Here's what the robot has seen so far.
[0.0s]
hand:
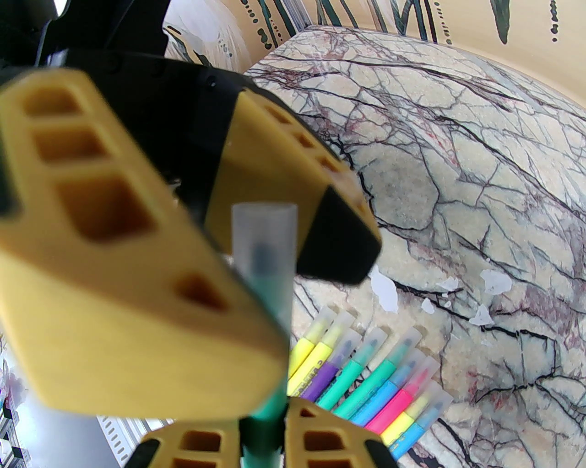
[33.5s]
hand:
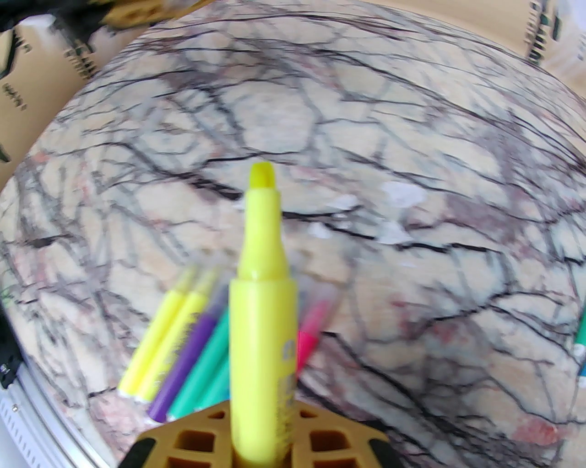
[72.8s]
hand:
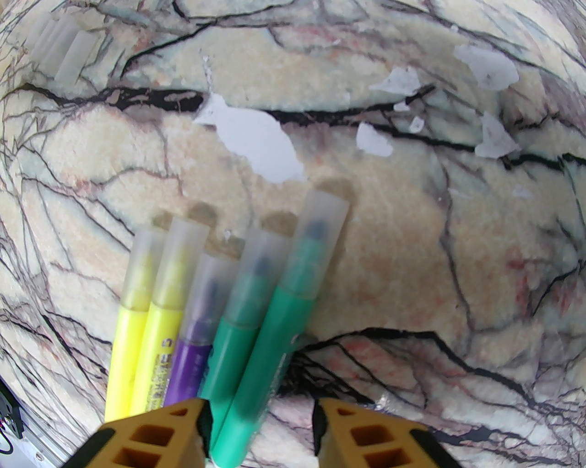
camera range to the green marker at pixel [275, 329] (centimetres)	10.4
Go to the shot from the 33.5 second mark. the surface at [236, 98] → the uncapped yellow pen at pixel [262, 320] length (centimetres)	30.6
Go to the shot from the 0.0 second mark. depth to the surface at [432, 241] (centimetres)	26.7
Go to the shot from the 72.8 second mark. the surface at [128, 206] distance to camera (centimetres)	13.2
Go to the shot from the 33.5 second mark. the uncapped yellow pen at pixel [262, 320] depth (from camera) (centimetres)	6.2
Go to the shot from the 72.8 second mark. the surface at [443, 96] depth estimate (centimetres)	9.7
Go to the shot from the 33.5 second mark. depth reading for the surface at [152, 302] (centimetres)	23.4
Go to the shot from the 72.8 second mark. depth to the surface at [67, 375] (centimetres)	15.1
